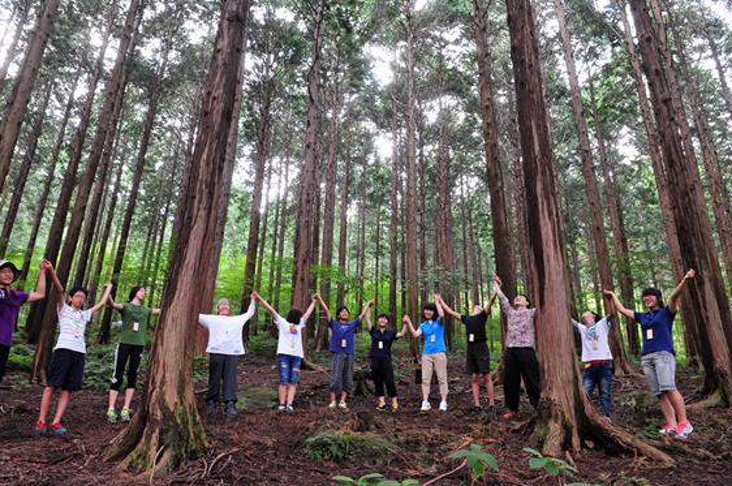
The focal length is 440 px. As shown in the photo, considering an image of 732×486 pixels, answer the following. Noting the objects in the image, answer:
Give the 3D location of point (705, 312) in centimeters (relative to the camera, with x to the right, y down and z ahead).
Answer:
(581, 118, 768)

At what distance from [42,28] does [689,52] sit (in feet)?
78.9

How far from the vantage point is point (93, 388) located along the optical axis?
9.05m

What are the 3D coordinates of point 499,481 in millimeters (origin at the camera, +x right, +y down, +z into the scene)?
(1126, 2016, 3775)

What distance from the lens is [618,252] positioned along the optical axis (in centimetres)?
1569

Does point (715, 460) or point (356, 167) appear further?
point (356, 167)

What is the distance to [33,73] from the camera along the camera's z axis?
25.0 ft

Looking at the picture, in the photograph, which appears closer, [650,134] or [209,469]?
[209,469]

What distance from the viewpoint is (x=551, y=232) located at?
17.4 feet

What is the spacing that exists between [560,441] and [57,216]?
11.9 meters

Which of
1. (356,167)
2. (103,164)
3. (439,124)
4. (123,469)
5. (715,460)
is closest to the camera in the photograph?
(123,469)

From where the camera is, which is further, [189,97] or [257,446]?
[189,97]

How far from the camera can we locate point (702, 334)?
7667 mm

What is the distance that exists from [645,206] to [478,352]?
23434 millimetres

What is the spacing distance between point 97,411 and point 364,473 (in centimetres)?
496

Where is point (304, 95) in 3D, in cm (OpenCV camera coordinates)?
(-279, -661, 1930)

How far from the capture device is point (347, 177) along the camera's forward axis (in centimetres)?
2569

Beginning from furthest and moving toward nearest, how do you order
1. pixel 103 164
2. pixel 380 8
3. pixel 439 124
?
pixel 439 124, pixel 380 8, pixel 103 164

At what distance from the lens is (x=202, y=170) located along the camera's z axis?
4.57m

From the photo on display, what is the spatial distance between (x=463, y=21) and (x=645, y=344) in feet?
53.3

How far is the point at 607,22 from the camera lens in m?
16.7

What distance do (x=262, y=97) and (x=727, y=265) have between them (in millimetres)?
17976

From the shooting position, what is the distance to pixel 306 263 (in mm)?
12884
